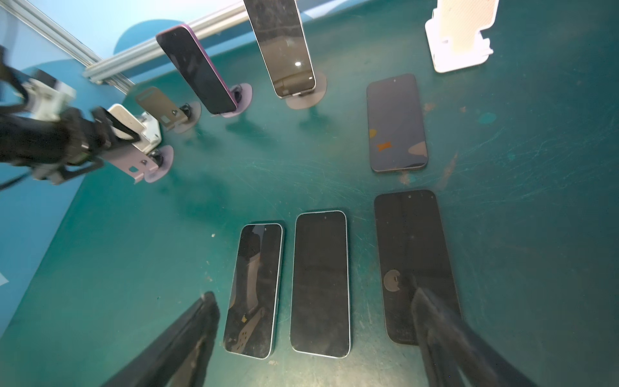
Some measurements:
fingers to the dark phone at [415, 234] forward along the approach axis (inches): 5.0
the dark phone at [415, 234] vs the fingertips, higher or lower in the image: higher
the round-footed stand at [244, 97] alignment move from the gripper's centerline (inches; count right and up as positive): -5.4, 0.9
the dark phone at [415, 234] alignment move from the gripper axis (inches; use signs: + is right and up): 4.6, -2.9
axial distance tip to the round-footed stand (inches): 16.8
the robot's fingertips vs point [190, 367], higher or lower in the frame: higher
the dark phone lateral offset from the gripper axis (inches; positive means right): 4.6
